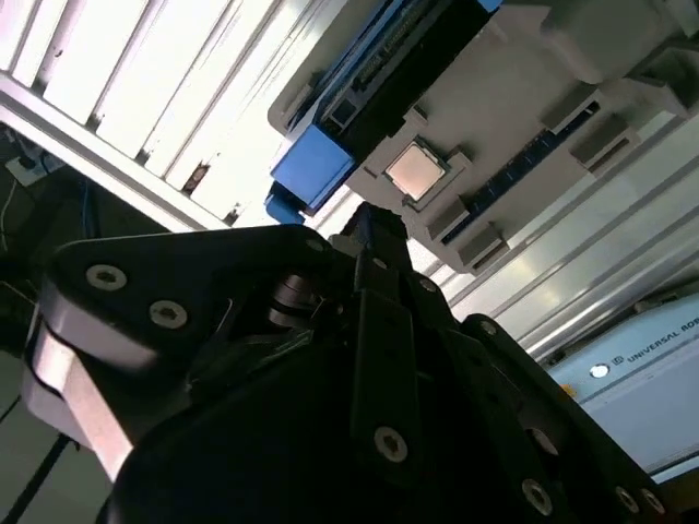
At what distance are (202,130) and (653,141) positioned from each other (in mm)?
332

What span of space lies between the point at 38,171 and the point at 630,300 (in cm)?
137.2

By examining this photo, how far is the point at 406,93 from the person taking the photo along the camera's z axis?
0.15 meters

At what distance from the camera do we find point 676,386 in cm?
40.5

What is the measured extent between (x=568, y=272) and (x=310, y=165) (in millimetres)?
300

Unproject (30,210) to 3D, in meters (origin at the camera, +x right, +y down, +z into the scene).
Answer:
(-0.908, -0.143, 1.225)

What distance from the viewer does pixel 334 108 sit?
157 mm

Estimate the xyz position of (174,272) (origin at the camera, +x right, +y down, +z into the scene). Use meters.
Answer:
(-0.034, 0.002, 0.086)

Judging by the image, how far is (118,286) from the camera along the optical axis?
0.08 metres

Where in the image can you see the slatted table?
[143,88]

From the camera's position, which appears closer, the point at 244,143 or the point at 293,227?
the point at 293,227

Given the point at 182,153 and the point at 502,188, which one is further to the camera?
the point at 182,153

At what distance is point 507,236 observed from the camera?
351mm

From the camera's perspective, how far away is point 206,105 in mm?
309

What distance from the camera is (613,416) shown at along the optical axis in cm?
42.5

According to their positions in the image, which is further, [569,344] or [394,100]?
[569,344]

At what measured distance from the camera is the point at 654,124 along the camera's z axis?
30.9 cm

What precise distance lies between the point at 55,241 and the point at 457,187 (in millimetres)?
1341
